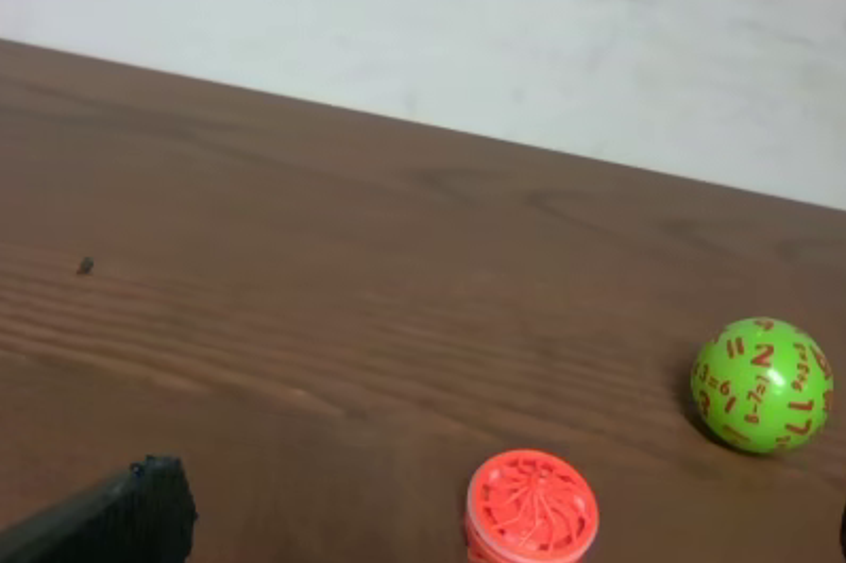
Input: With a barrier placed midway between the orange ridged disc and the green numbered ball, which side of it in the image, left or right, would the arm reach to grab the green numbered ball?
Output: right
Input: In a mirror-image copy of the picture, is the orange ridged disc farther right than the green numbered ball?
Output: yes
Input: A caption banner slides in from one edge of the photo. From which edge, top or bottom, must it come to cover the orange ridged disc before the green numbered ball?
Output: bottom
